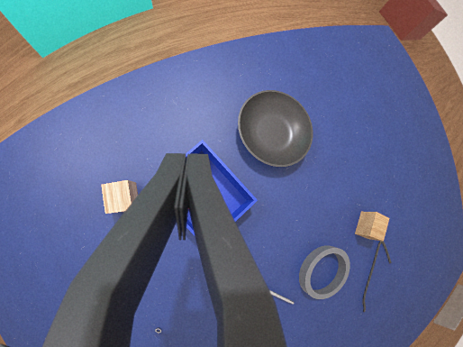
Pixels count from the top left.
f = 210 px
Is the gripper to the left of the block at (x=119, y=196) in the image? (yes/no)
No
Left or right: where is the block at (x=372, y=225) relative to the jaws? Reply in plain English.
Right!
The spot at pixel (x=296, y=256): nearer than 70 cm to the end effector's fingertips? (yes/no)
Yes
If the end effector travels 10 cm straight along where it's pointed, does it stop short of the bowl at (x=275, y=128)? (yes/no)
Yes
Forward distance along the gripper's pointing direction, fingertips to the block at (x=119, y=196)? Reply in plain English.
Roughly 10.2 cm ahead of the tips.
Are my fingertips within 20 cm of the roll of tape at (x=336, y=280)? (yes/no)
No
